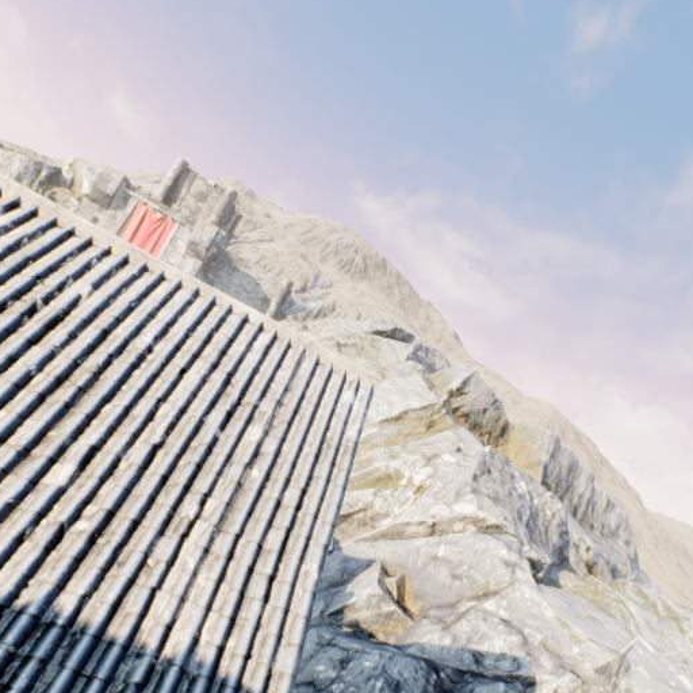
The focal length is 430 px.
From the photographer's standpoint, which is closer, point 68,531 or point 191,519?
point 68,531

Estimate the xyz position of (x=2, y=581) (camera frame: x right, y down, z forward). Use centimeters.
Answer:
(-214, 148, 275)

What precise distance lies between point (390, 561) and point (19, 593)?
12.5 m

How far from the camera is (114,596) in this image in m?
2.87

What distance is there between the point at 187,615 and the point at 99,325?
8.70ft

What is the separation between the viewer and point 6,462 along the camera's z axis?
318 cm

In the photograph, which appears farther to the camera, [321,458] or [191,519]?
[321,458]

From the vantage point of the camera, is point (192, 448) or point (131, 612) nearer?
point (131, 612)

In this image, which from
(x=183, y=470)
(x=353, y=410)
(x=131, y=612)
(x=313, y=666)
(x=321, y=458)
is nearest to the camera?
(x=131, y=612)

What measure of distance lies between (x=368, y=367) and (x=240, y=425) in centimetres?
2885

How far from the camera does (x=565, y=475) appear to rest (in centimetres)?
2541

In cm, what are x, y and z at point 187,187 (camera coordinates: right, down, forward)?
(-1404, -1397, 4126)

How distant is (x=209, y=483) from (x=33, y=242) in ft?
9.79

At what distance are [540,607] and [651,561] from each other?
181ft

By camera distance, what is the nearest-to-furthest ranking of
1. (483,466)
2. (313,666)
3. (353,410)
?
(353,410) < (313,666) < (483,466)

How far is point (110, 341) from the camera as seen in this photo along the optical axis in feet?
13.7

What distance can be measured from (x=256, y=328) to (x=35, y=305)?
195 centimetres

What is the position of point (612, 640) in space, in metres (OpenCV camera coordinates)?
(8.08, 8.95, 11.91)

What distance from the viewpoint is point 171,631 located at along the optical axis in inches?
114

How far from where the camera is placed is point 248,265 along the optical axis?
1549 inches

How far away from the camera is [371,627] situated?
425 inches

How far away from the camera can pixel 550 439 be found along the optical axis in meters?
25.3

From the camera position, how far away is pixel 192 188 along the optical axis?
136 ft
